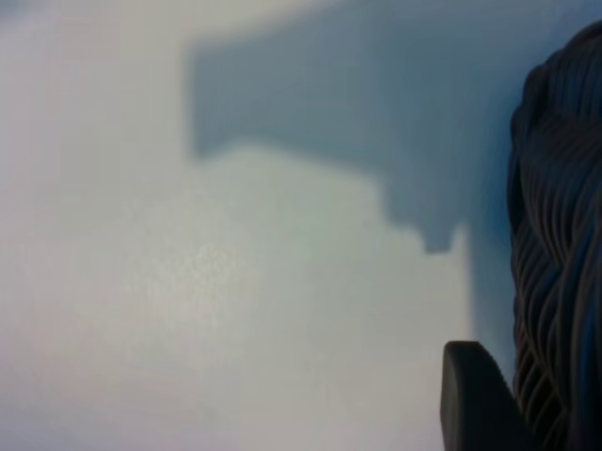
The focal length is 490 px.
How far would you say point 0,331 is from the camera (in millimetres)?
212
